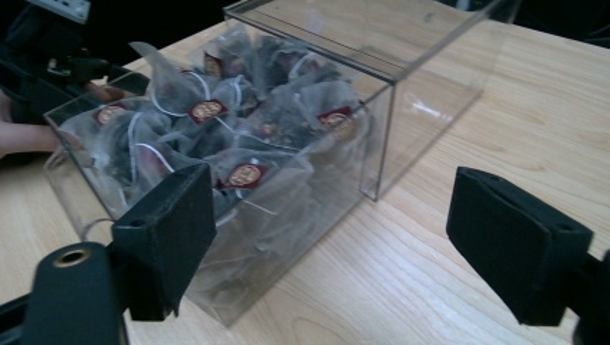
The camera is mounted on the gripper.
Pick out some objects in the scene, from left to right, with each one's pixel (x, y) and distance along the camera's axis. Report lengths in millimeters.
- tea bag: [203, 140]; 177 mm
- tea bag: [229, 55]; 215 mm
- tea bag: [236, 173]; 162 mm
- tea bag: [238, 95]; 194 mm
- tea bag: [279, 62]; 201 mm
- tea bag: [279, 121]; 169 mm
- tea bag: [335, 107]; 179 mm
- clear acrylic box: [413, 66]; 171 mm

